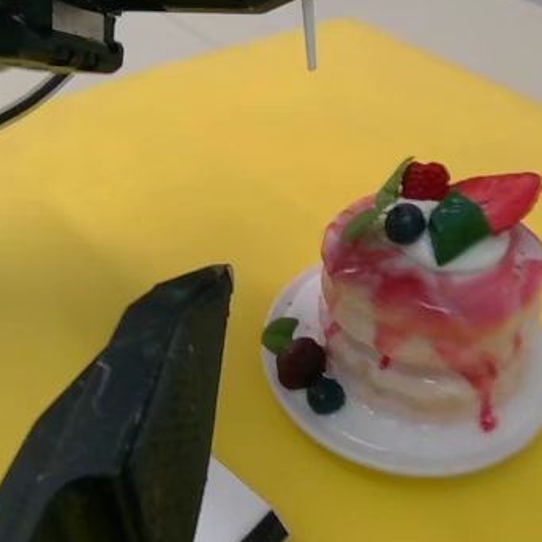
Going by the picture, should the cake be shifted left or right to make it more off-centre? Right.
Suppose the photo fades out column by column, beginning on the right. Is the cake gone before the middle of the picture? Yes.
